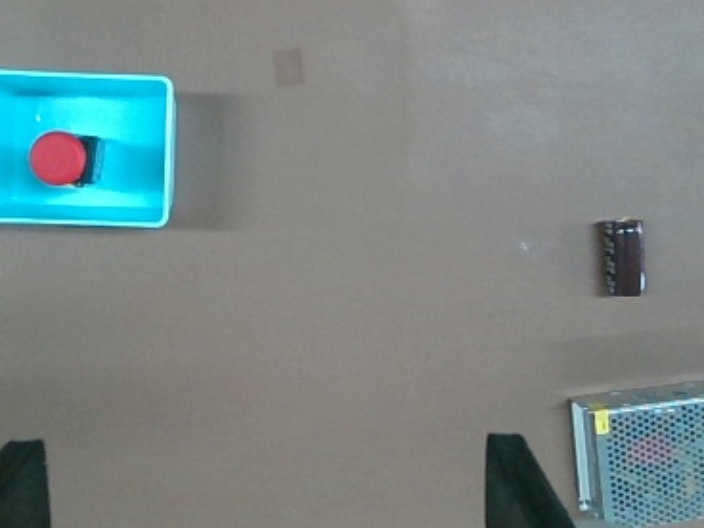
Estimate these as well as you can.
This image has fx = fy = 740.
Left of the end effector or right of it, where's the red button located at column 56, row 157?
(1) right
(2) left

2

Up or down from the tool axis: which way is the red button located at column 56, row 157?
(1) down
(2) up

2

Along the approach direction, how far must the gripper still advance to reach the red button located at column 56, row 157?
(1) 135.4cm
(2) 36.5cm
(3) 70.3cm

2

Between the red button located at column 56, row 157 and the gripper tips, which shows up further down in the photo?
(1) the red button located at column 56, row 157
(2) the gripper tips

2

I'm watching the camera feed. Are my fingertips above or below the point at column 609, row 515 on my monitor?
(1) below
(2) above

2

